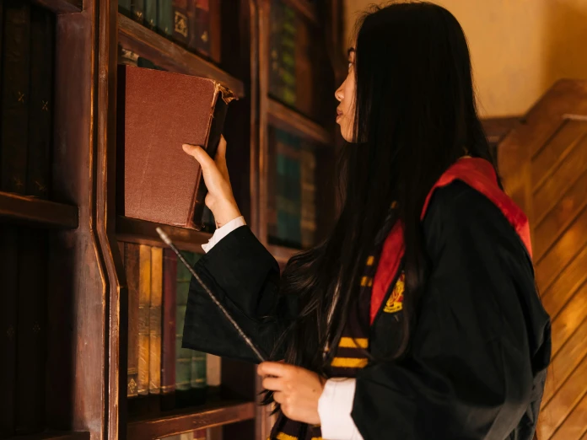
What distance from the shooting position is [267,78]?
1.88 m

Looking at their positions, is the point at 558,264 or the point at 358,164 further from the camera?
the point at 558,264

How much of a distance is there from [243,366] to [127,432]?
48 centimetres

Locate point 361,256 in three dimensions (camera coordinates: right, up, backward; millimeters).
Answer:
(94, -51, -1044)

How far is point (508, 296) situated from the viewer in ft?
2.99

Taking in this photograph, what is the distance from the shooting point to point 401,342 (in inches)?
37.9

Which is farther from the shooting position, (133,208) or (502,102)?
(502,102)

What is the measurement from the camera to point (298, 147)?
88.1 inches

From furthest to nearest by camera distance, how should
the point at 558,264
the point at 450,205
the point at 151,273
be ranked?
the point at 558,264 > the point at 151,273 > the point at 450,205

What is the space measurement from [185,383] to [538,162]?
3.95 feet

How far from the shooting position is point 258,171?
1.77 m

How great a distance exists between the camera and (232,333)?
130 centimetres

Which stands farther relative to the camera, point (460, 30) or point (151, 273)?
point (151, 273)

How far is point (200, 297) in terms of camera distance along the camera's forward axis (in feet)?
4.28

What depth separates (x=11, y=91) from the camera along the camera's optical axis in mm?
1107

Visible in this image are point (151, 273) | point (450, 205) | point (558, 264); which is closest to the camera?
point (450, 205)

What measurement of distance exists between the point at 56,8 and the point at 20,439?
66cm

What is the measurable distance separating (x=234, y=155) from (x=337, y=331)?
831mm

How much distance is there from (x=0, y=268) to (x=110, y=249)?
170 mm

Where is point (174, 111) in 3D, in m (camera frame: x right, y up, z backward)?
(-0.19, 0.18, -1.21)

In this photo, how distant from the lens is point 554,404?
203 cm

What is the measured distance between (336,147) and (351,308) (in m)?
1.40

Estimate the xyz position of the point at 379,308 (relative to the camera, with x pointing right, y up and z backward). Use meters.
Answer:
(0.12, -0.12, -1.00)
